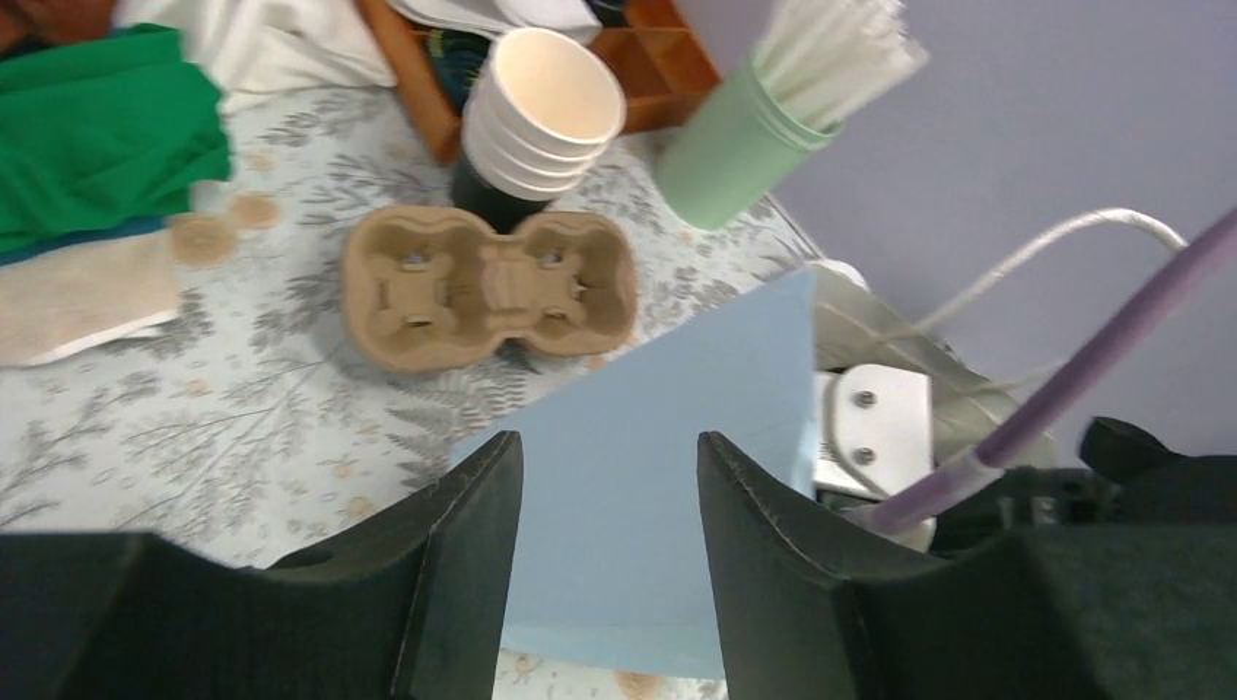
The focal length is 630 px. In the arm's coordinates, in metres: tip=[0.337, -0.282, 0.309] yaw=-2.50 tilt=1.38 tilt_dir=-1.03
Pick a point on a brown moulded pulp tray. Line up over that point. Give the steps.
Brown moulded pulp tray: pixel (457, 288)
Going straight down, the gripper lands at: (381, 582)
Offset right in the picture ~ 0.011 m
Offset up in the picture ~ 0.195 m
Picture right, in the arm's axes = (cos(yaw), sin(yaw)) = (cos(-2.50), sin(-2.50)) = (-0.801, -0.598)
Picture up, in the arm's axes = (-sin(yaw), cos(yaw)) = (0.598, -0.801)
Move = offset right * picture right + offset up * picture up = 0.011 * (-0.801, -0.598) + 0.195 * (0.598, -0.801) = (0.108, -0.163) m
New position = tip + move = (0.337, -0.282) + (0.108, -0.163) = (0.445, -0.445) m
Length of the move = sqrt(0.108**2 + (-0.163)**2) = 0.196 m
Already lined up (within 0.02 m)? 0.196 >= 0.02, so no
